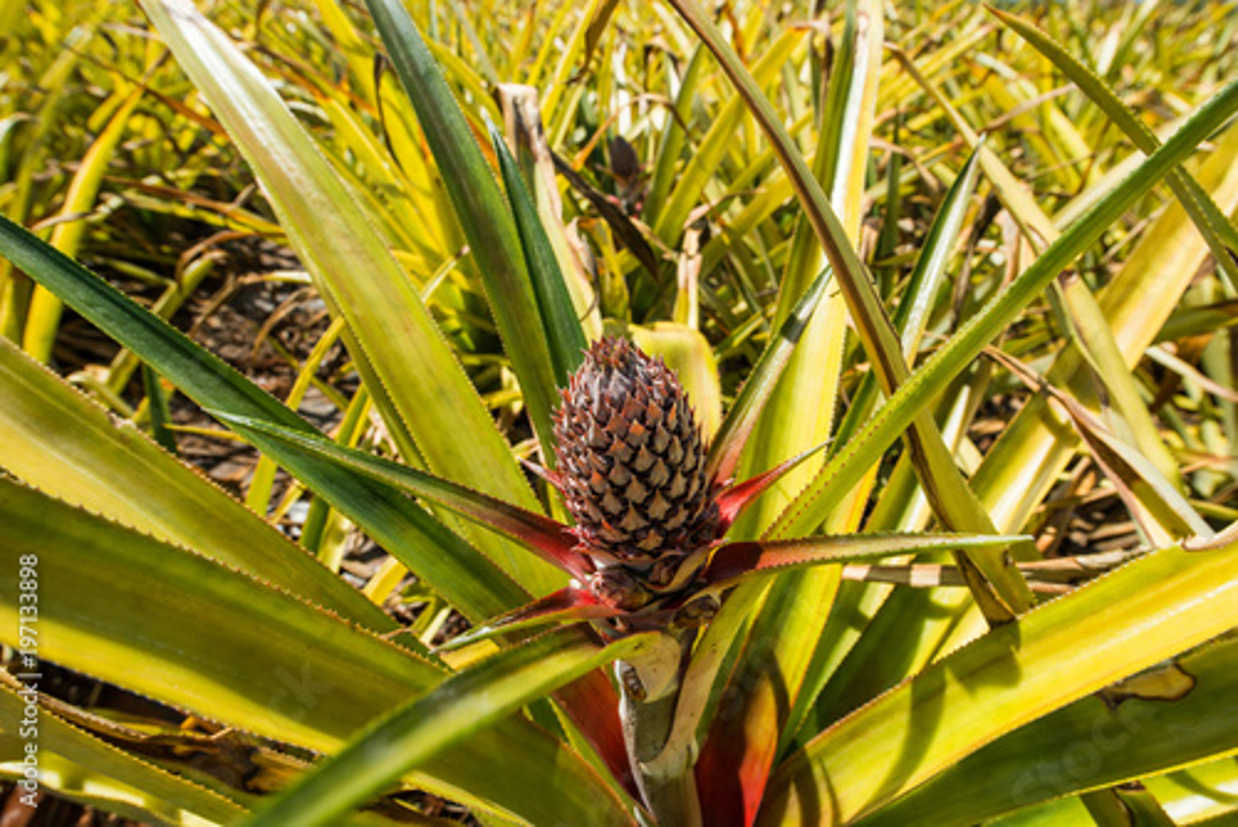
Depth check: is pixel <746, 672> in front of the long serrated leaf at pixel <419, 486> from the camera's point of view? No.
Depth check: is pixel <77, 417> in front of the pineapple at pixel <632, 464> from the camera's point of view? No.
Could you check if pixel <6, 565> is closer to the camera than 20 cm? No.
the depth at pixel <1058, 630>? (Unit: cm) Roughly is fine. Its depth is about 39 cm.
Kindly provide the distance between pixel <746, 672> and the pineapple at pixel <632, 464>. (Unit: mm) I'd say 187 mm.
